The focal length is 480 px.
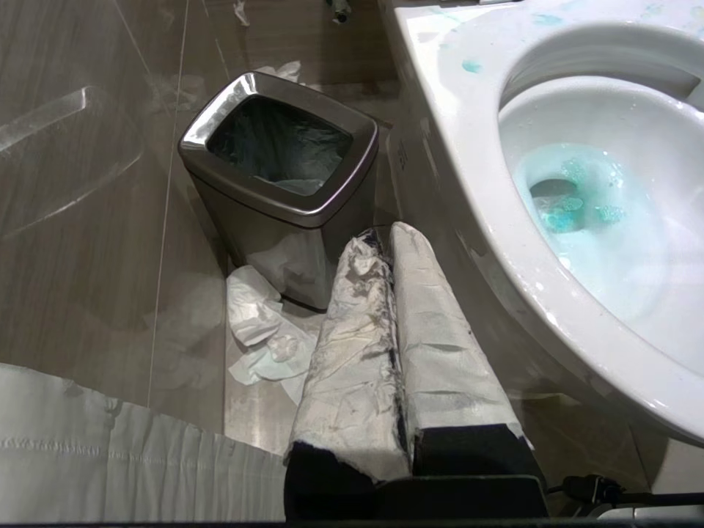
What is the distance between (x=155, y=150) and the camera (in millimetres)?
588

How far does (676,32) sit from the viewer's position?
1.683 feet

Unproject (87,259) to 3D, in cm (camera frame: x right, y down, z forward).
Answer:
(-22.5, -0.4, 40.8)

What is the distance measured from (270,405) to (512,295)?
1.657 ft

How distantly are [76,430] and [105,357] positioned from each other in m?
0.262

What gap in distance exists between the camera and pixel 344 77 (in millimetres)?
1113

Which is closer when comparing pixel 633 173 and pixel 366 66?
pixel 633 173

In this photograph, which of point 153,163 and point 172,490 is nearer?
point 172,490

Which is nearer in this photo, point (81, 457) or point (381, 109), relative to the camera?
point (81, 457)

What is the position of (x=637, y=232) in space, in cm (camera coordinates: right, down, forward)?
(34.0, -3.8, 58.5)

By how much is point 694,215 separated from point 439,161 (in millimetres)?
320

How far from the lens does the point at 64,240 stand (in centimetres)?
37.6

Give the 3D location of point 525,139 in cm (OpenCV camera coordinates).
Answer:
(21.2, -15.2, 59.8)

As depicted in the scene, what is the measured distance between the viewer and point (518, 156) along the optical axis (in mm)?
606

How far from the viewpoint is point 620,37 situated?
0.531 m

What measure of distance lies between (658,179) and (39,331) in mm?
655

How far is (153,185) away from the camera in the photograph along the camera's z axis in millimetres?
567

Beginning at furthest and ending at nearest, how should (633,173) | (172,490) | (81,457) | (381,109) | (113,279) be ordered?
(381,109), (633,173), (113,279), (172,490), (81,457)

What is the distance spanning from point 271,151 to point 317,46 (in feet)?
1.342

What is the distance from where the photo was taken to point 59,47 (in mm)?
395

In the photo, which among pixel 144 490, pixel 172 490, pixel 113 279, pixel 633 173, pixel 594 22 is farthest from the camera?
pixel 633 173

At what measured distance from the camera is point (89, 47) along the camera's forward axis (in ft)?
1.449

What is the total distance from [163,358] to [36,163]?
0.271 m
